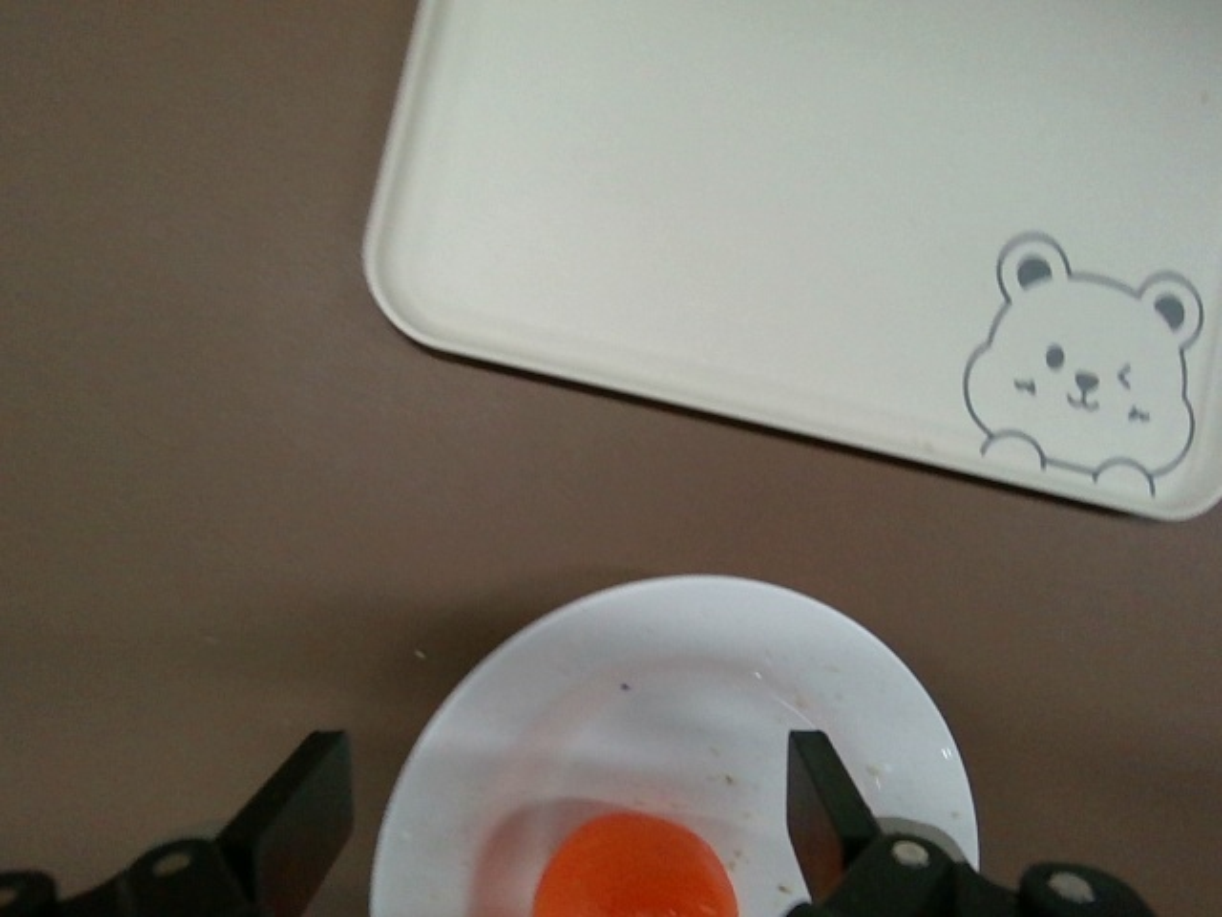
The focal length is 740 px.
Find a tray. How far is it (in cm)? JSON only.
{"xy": [913, 230], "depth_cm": 30.8}
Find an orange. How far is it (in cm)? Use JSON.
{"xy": [587, 879], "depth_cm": 25.9}
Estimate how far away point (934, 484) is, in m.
0.315
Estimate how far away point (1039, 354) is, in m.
0.314
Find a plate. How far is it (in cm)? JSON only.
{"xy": [655, 696], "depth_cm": 29.0}
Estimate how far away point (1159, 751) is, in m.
0.330
